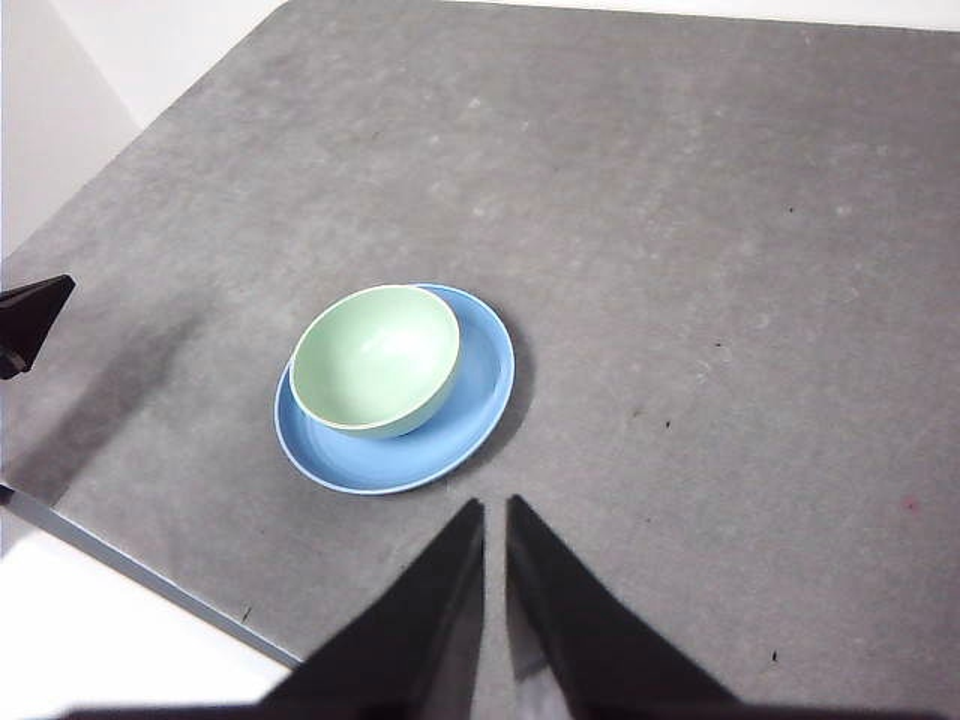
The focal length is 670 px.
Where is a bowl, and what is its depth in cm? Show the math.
Location: (375, 360)
Edge pixels: (293, 361), (456, 361)
Apparent size = 456 - 293 = 163 px
Actual size ~ 13.1 cm
Distance from the camera = focal length * actual size / apparent size = 670 * 13.1 / 163 = 53.8 cm
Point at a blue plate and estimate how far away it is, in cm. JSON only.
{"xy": [357, 465], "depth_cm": 52.7}
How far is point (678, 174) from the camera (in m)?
0.644
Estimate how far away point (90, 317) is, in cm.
69.8
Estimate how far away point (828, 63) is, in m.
0.691
